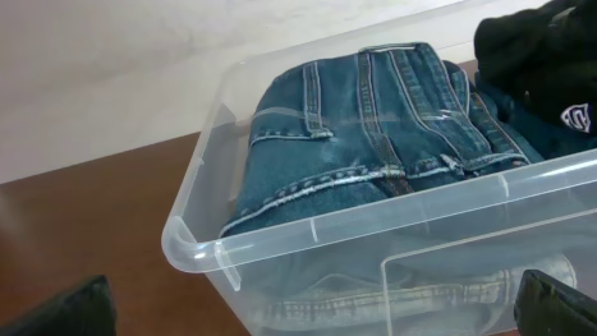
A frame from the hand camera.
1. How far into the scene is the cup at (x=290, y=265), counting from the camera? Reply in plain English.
I don't see any cup in this image.
2. I want to know how far the surface at (x=230, y=122) is from the camera. Reply in plain English.
The scene depth at the surface at (x=230, y=122) is 13.0 inches.
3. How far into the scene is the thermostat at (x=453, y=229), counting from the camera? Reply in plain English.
I don't see any thermostat in this image.
